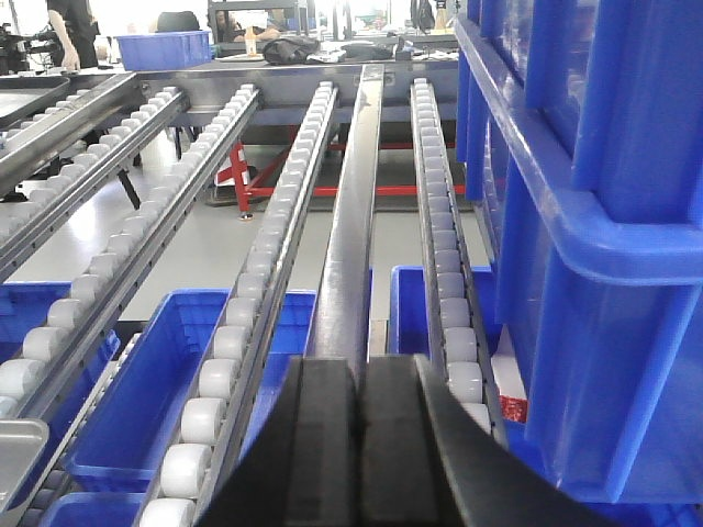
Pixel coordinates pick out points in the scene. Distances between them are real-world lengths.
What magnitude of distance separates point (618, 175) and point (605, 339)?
73 millimetres

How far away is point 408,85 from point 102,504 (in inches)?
38.47

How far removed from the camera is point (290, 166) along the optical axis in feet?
2.380

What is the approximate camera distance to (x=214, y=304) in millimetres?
1089

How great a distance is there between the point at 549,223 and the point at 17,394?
0.369 metres

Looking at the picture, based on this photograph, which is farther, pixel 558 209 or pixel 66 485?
pixel 66 485

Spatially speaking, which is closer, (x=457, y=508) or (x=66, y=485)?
(x=457, y=508)

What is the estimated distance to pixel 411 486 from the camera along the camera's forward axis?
78 mm

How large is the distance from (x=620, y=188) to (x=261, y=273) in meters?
0.340

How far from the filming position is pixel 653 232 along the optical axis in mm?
199

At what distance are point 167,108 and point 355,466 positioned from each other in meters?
1.071

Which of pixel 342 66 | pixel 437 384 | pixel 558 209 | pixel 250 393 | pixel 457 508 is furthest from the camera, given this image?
pixel 342 66

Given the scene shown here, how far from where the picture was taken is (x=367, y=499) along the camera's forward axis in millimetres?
77

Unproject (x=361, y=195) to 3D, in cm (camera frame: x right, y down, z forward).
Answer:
(1.1, -5.2, 57.8)

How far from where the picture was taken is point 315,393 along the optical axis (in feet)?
0.324

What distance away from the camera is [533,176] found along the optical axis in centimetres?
25.6

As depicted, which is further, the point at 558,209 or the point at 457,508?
the point at 558,209

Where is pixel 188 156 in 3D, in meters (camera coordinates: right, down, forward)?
(-0.227, -0.124, 0.761)

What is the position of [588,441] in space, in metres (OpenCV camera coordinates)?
(0.113, 0.094, 0.261)

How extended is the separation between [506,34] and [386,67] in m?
0.803

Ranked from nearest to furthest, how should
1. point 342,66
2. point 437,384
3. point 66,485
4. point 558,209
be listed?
1. point 437,384
2. point 558,209
3. point 66,485
4. point 342,66

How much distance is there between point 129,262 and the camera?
52.8cm

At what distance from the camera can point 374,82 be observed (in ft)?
3.457
